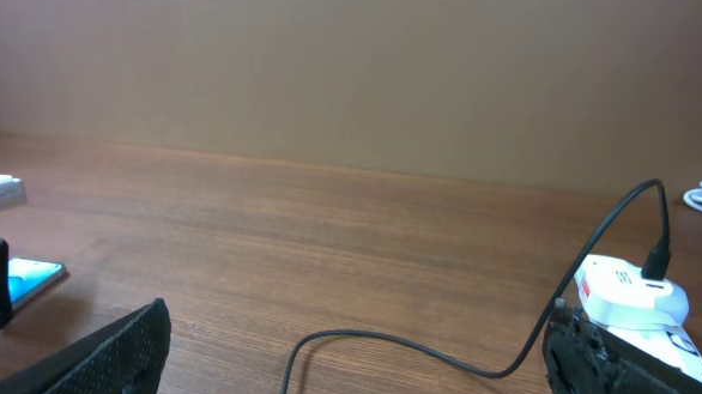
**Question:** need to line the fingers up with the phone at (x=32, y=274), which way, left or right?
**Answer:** left

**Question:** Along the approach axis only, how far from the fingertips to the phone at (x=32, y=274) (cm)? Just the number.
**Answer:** 23.5

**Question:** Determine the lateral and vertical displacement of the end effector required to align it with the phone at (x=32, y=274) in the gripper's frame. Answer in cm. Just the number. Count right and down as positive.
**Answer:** [-32.5, 17.1]

